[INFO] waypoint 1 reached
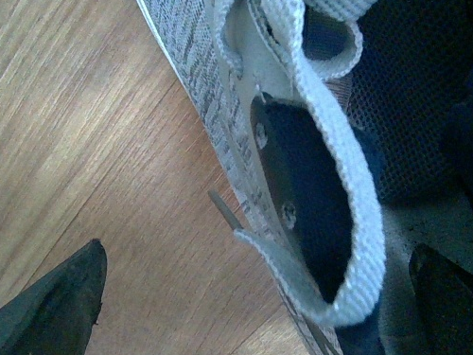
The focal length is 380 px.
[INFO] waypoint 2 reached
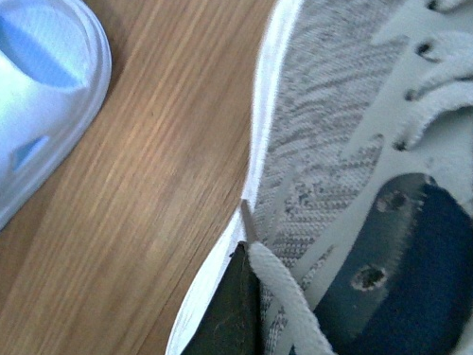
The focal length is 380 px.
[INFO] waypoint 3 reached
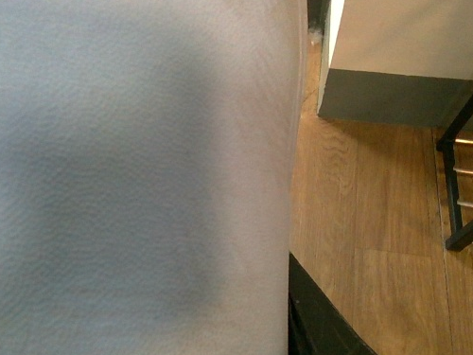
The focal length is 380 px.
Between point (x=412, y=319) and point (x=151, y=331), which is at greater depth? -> point (x=412, y=319)
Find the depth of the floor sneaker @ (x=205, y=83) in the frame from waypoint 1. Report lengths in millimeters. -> approximately 98 mm
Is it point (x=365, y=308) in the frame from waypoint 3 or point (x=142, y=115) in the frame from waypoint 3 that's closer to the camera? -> point (x=142, y=115) in the frame from waypoint 3
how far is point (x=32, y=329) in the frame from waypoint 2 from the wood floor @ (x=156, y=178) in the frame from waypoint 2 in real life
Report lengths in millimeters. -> approximately 145 mm
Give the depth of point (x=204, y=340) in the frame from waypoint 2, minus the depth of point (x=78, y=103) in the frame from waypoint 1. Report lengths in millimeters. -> -101 mm
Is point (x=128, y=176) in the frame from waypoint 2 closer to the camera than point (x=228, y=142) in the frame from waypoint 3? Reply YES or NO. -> NO
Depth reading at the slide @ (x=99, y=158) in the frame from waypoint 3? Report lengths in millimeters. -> approximately 61 mm
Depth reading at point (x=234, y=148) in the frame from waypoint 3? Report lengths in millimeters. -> approximately 68 mm
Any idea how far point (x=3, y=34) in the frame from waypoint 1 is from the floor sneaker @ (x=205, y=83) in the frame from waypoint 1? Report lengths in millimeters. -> approximately 117 mm
